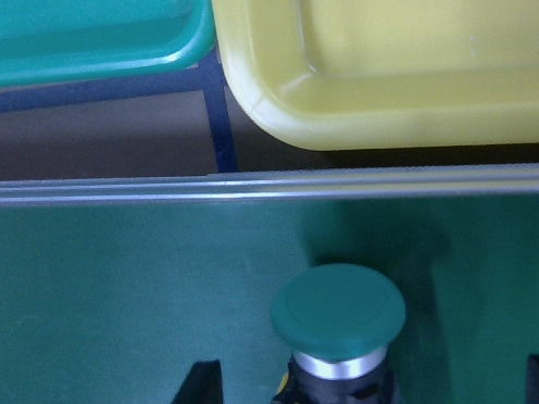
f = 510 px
Give the horizontal offset in the image from the fingertips to the green button at (337,312). Give it in centimeters.
Left by 1.1 cm
vertical distance from gripper axis to the green button at (337,312) (end-effector frame), in centimeters?
Up by 2.3 cm
